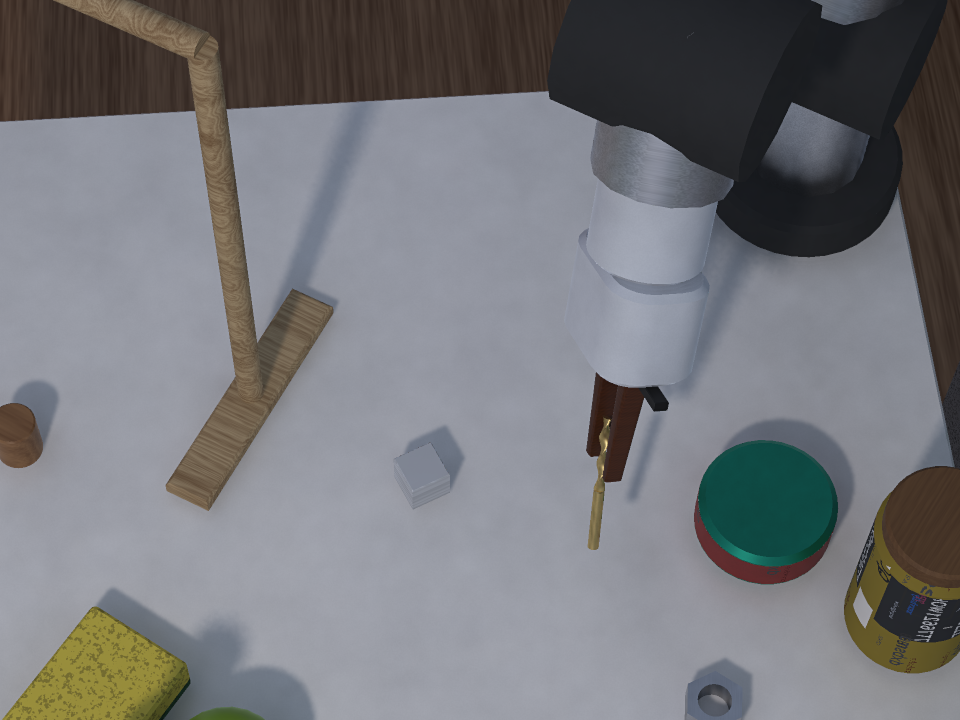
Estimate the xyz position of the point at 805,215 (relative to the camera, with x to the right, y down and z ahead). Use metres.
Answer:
(0.211, -0.094, 1.506)

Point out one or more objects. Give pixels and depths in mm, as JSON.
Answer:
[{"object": "block", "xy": [421, 475], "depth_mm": 1419}]

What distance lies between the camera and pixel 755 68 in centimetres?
113.1

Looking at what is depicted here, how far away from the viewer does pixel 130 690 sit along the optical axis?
4.413ft

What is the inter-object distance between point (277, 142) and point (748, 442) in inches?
15.29

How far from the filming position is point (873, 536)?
4.288 feet

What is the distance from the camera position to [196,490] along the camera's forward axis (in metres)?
1.426

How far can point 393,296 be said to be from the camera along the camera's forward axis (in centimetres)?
151.1

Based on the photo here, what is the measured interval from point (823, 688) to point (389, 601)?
0.265 m

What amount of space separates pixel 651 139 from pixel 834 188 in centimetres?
36.5

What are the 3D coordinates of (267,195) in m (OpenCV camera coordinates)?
(-0.142, -0.110, 1.548)

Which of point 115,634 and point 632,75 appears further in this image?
point 115,634

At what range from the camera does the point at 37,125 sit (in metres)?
1.573

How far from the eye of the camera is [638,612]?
1.405 meters

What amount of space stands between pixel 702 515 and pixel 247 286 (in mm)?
307

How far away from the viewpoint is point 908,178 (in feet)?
7.722

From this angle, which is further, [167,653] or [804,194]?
[804,194]

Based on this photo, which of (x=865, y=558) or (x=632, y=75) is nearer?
(x=632, y=75)
